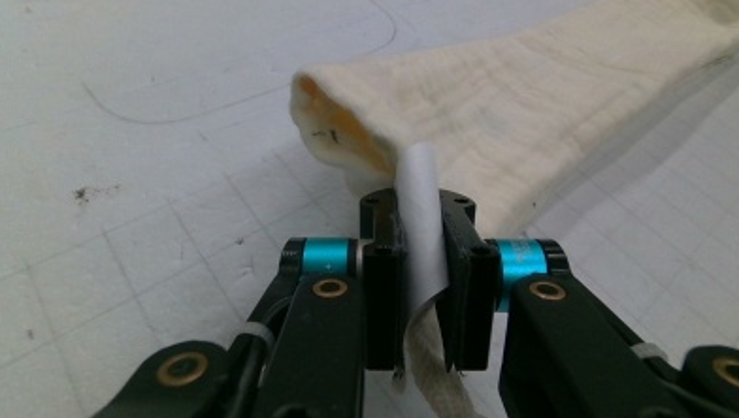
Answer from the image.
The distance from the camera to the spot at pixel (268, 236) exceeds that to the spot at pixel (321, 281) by 5 centimeters.
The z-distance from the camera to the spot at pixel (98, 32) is 17 centimeters.
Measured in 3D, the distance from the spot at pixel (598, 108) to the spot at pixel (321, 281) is 14 centimeters.
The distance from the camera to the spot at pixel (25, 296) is 11 centimeters.
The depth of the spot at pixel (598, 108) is 15 centimeters.
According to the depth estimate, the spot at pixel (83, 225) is 12 centimeters from the camera.
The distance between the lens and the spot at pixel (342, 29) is 20 centimeters.
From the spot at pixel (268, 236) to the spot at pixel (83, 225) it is 5 centimeters.
